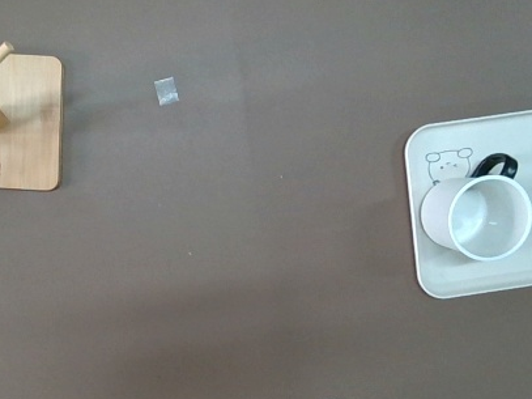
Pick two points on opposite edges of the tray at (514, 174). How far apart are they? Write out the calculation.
True size ≈ 22.0 cm
Edge pixels: (506, 114), (530, 285)
Apparent size = √((530 - 506)² + (285 - 114)²) = 173 px
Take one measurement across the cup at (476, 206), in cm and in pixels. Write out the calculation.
True size ≈ 10.2 cm
Edge pixels: (461, 178), (503, 257)
Apparent size = √((503 - 461)² + (257 - 178)²) = 89 px
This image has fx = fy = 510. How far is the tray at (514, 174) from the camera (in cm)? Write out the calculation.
Distance from the camera = focal length · true size / apparent size = 510 · 22.0 / 173 = 64.9 cm
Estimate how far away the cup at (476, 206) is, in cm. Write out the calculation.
Distance from the camera = focal length · true size / apparent size = 510 · 10.2 / 89 = 58.4 cm
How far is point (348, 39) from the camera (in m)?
0.614
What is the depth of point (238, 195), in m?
0.628
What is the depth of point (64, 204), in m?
0.625
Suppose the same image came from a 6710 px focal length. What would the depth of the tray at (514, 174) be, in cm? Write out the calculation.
Distance from the camera = focal length · true size / apparent size = 6710 · 22.0 / 173 = 853.3 cm
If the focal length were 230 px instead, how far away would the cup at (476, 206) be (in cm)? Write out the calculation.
Distance from the camera = focal length · true size / apparent size = 230 · 10.2 / 89 = 26.4 cm
